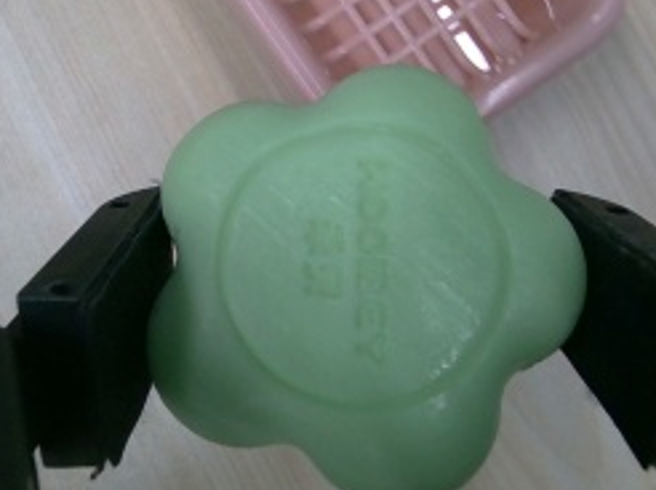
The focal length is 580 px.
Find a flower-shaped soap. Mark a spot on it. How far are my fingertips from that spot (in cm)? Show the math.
Where the fingertips would meet: at (346, 214), depth ~ 11.2 cm
Flower-shaped soap: at (374, 288), depth ~ 7.1 cm
Forward = object depth - fingertip depth = 7.1 - 11.2 = -4.1 cm
Right of the fingertips ~ 0.0 cm
Down from the fingertips ~ 0.7 cm
Total distance = sqrt(forward**2 + right**2 + down**2) = sqrt((-4.1)**2 + 0.0**2 + 0.7**2) = 4.2 cm
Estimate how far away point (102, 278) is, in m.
0.070
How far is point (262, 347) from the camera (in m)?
0.072
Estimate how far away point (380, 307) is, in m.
0.071
